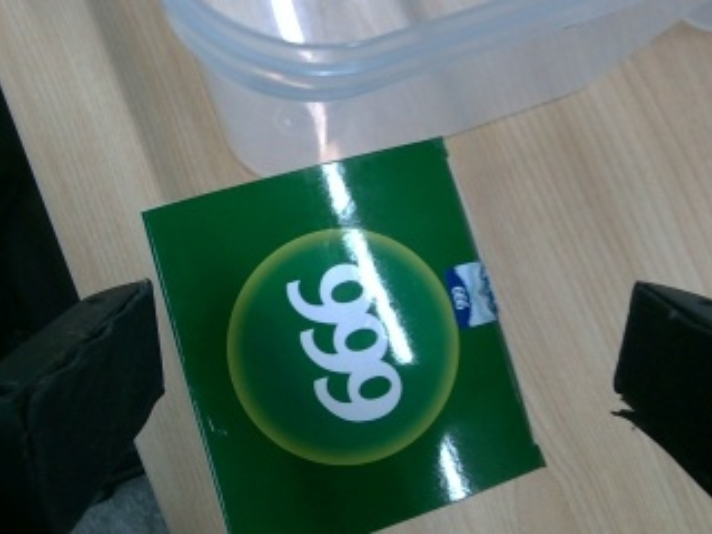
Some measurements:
What's the camera's distance to pixel column 248, row 265, in cm? Format: JSON -> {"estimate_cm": 11.2}
Depth estimate for the yellow-green disc at pixel column 345, row 343, please. [cm] Format: JSON -> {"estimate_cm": 11.3}
Give the depth of pixel column 397, row 216 relative to the camera. [cm] Format: JSON -> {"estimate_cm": 11.8}
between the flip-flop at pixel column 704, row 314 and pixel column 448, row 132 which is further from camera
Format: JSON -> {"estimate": null}
